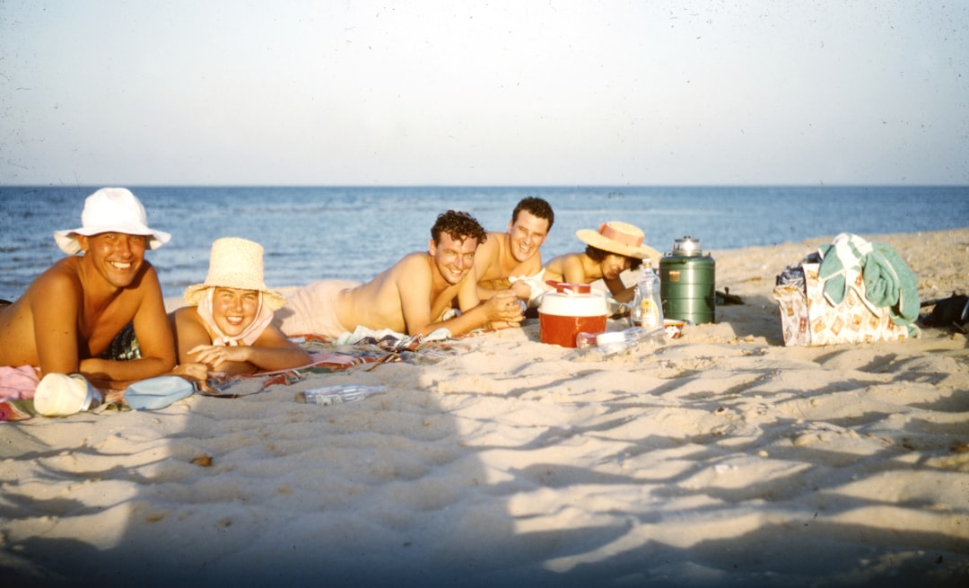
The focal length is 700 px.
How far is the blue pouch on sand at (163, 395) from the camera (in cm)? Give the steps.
Endpoints: (124, 401), (193, 385)
Physical size ≈ 36.9 cm
Size in the image = √((193 - 124)² + (401 - 385)²) = 71 px
Distance = focal length · physical size / size in the image = 700 · 36.9 / 71 = 363.8 cm
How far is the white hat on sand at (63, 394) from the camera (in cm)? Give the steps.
Endpoints: (33, 398), (103, 398)
Physical size ≈ 34.0 cm
Size in the image = 103 - 33 = 70 px
Distance = focal length · physical size / size in the image = 700 · 34.0 / 70 = 340.0 cm
